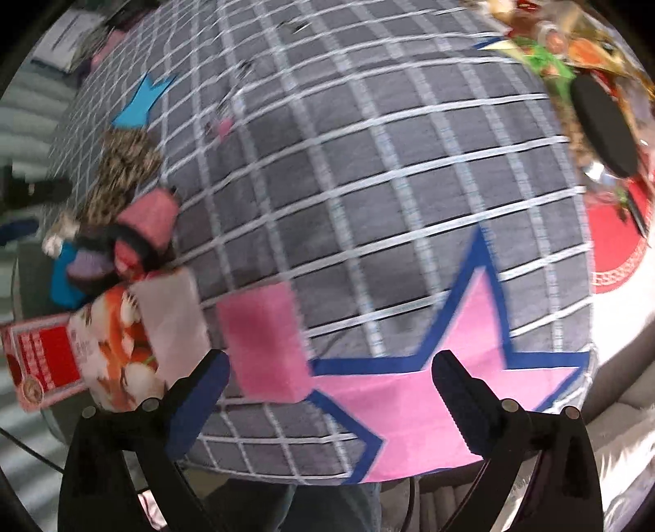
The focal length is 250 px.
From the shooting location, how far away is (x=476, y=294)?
0.462 feet

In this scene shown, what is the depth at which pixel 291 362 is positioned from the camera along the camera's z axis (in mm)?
161

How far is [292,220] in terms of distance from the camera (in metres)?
0.162

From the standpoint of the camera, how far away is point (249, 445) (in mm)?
175

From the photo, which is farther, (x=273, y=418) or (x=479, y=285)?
(x=273, y=418)

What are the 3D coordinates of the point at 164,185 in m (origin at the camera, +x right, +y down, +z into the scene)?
(-0.149, -0.084, 0.180)

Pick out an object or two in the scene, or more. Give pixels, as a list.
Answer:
- pink sponge (262, 339)

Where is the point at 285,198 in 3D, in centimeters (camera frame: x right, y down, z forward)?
(-3.0, -5.4, 16.2)

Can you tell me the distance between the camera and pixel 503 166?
129mm

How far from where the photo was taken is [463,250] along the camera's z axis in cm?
14.1

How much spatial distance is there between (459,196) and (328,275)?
0.099m

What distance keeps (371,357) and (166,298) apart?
14.6 cm

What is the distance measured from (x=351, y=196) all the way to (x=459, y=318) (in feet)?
0.340

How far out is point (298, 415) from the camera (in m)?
0.164

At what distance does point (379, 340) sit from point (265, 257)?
9.3 centimetres

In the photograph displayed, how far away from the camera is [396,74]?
13.6 centimetres

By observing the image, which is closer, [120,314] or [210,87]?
[120,314]
